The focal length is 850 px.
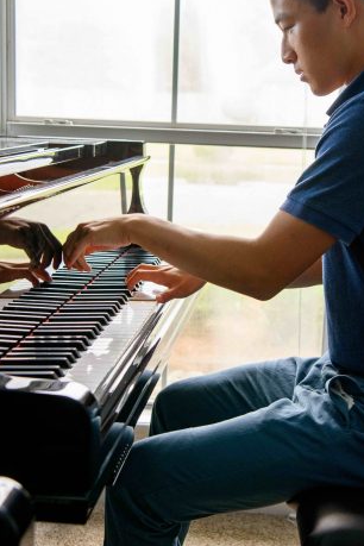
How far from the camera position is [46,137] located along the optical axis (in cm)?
240

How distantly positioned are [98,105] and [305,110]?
688 millimetres

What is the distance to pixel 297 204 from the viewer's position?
1.36m

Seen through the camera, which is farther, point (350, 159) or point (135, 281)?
point (135, 281)

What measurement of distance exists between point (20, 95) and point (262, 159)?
0.80 meters

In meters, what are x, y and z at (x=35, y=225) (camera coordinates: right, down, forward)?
(-0.25, -0.08, 1.44)

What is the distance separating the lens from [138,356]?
1.44 m

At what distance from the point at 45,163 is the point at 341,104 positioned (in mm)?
543

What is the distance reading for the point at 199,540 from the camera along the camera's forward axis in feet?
8.14

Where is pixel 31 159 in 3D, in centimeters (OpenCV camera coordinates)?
(-28, -21, 157)

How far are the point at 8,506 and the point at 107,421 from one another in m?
0.36

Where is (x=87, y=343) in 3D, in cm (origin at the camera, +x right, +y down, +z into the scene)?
(-15, 11, 133)

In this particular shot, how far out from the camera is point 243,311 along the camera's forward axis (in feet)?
9.26

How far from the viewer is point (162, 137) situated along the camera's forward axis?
2685 mm

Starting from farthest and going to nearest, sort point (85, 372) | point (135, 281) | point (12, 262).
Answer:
1. point (135, 281)
2. point (12, 262)
3. point (85, 372)

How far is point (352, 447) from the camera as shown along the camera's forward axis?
1380 millimetres

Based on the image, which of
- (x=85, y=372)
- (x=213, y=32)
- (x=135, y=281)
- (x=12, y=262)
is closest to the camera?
(x=85, y=372)

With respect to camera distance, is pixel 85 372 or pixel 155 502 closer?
pixel 85 372

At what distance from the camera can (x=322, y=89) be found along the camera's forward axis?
5.21 feet

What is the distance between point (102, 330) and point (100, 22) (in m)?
1.54

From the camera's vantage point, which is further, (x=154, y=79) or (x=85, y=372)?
(x=154, y=79)

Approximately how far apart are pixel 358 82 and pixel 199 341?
59.0 inches

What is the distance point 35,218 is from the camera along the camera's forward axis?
1431 millimetres
